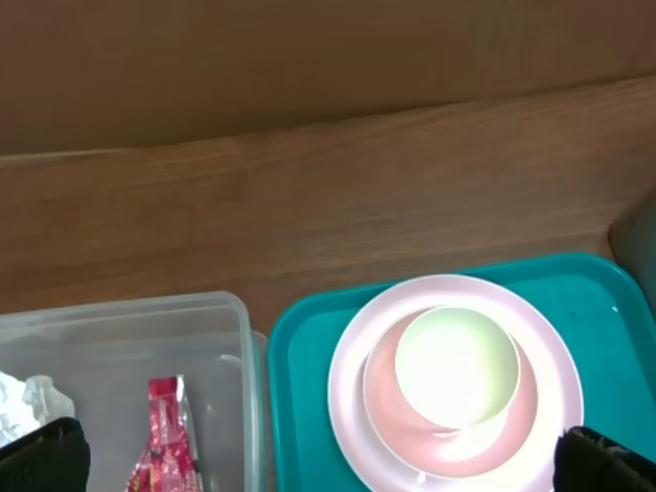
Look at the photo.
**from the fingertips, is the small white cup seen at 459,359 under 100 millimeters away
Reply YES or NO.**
NO

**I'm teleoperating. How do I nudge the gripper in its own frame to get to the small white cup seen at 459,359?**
Move the gripper 8.4 centimeters right, 10.9 centimeters down and 17.7 centimeters forward.

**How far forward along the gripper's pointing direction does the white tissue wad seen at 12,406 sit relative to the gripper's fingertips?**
Around 21.0 centimeters forward.

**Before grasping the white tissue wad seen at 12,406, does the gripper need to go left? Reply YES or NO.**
YES

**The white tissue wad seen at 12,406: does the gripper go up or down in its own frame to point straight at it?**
It's down.

